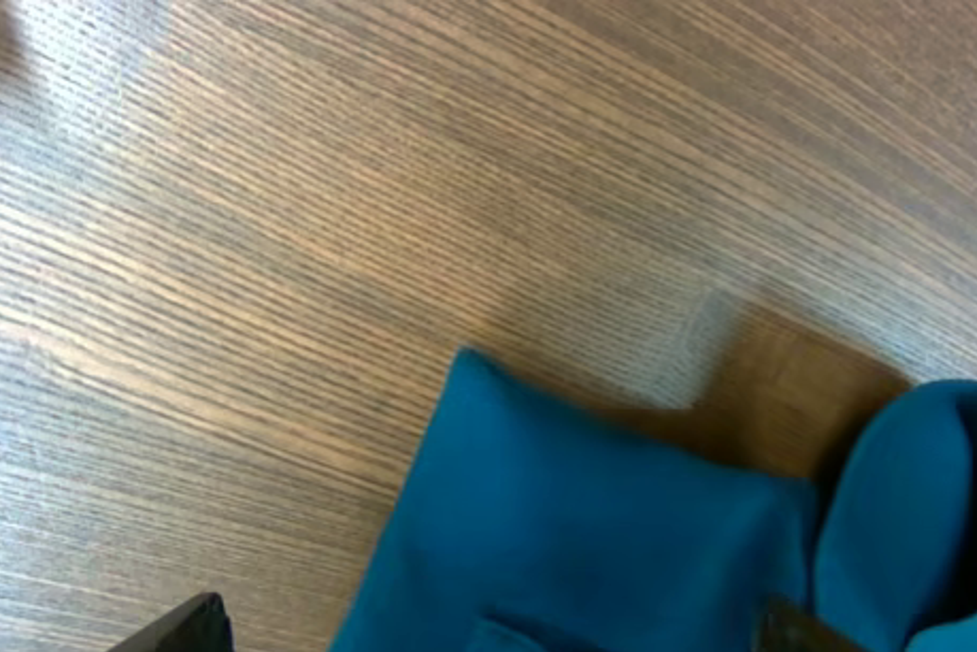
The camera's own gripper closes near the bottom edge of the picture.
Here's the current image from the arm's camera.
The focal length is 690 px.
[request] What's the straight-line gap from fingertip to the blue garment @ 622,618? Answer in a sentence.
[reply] From the end effector fingertips to the blue garment @ 622,618 it is 13.9 cm.
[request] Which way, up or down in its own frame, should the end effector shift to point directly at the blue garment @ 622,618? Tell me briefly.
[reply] Go down.
